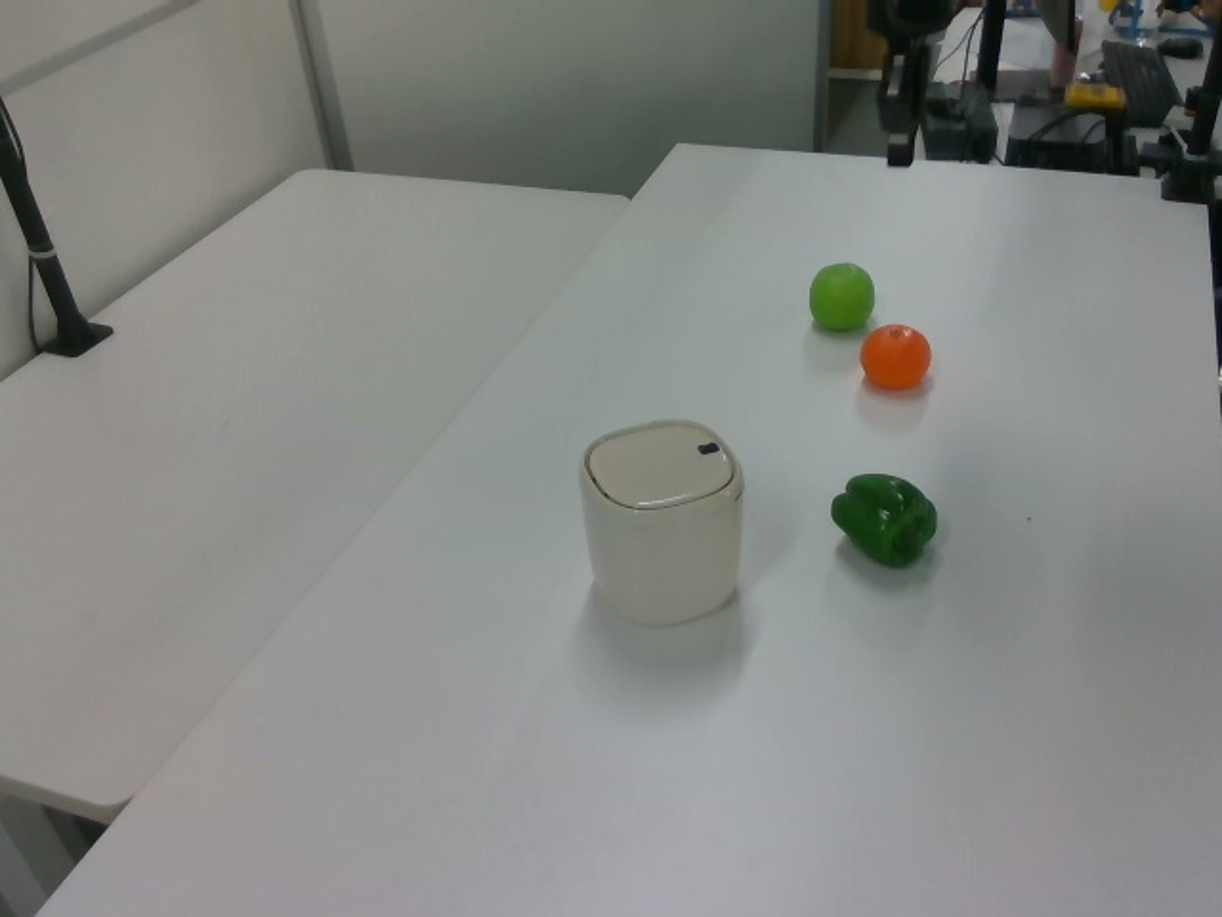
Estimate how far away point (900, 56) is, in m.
0.988
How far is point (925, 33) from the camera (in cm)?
97.3
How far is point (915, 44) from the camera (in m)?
0.992
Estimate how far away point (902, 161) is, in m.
1.066
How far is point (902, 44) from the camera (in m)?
0.980
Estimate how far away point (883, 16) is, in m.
0.975
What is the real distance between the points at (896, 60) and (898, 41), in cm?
1.6
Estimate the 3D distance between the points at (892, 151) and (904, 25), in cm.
12.4
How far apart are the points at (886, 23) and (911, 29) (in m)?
0.021
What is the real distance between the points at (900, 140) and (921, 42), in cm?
8.4
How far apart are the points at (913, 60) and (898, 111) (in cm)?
4.4
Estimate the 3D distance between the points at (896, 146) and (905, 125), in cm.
3.9
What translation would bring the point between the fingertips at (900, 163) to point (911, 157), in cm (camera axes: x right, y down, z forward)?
0.7, -0.2, -1.4
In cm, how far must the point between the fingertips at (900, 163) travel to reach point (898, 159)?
1.7
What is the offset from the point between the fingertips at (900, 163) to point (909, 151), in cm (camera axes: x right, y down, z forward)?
0.5, -0.6, -1.7
